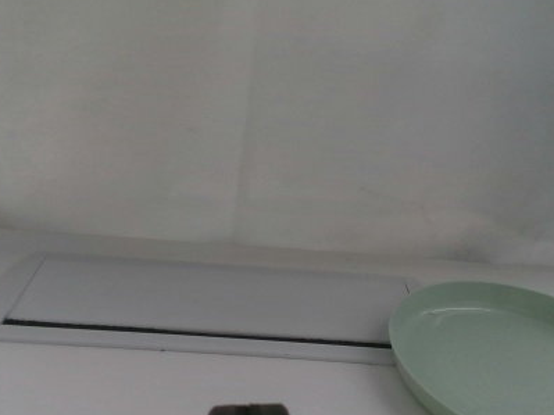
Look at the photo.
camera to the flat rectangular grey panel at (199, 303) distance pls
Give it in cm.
48.5
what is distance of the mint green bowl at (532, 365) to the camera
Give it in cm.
45.5
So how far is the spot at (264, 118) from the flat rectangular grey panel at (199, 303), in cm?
16.3
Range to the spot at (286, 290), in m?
0.514
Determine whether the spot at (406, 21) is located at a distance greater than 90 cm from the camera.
No.
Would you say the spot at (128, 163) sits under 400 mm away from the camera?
No.
